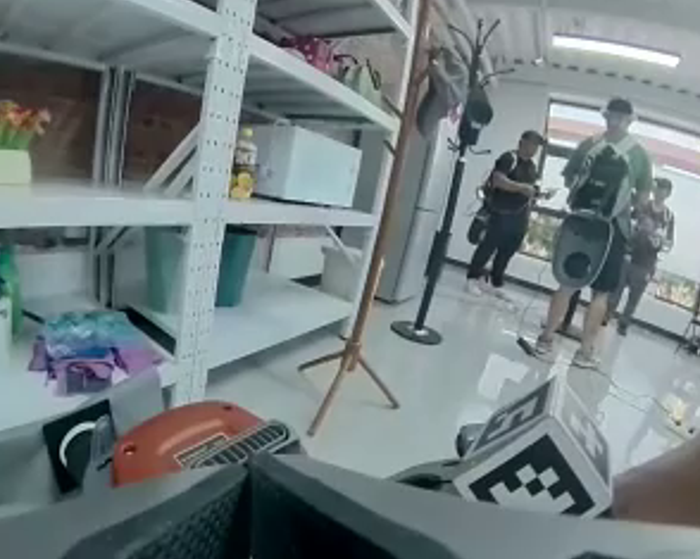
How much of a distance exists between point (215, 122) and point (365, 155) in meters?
1.829

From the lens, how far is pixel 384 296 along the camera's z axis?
8.380 feet

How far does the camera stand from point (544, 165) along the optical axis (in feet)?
15.993

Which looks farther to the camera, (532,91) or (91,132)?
(532,91)

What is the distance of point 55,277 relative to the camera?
3.167 feet

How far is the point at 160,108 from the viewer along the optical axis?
3.928 feet

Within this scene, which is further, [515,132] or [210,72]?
[515,132]

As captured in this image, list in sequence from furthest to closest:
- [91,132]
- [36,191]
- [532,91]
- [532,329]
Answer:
1. [532,91]
2. [532,329]
3. [91,132]
4. [36,191]

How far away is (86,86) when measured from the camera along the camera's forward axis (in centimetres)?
91.0

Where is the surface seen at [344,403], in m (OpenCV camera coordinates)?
(-0.009, 0.427, 1.219)

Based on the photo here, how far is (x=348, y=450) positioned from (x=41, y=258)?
46.51 inches

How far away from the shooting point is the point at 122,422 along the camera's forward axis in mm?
361

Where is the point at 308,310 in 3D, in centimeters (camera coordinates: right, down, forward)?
(-17.2, 13.1, 151.5)

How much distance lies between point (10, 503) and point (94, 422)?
0.139m

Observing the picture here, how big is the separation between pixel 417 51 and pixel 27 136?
1.044m

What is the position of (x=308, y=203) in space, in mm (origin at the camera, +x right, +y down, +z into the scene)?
(-146, -282, 1312)

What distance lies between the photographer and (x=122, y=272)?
1.164 metres

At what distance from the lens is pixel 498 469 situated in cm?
18.2

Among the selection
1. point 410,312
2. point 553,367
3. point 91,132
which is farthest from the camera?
point 410,312

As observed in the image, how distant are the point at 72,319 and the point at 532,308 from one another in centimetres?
393.4

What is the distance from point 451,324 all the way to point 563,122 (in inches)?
156.63

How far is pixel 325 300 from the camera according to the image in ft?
5.559

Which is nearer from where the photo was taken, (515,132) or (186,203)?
(186,203)
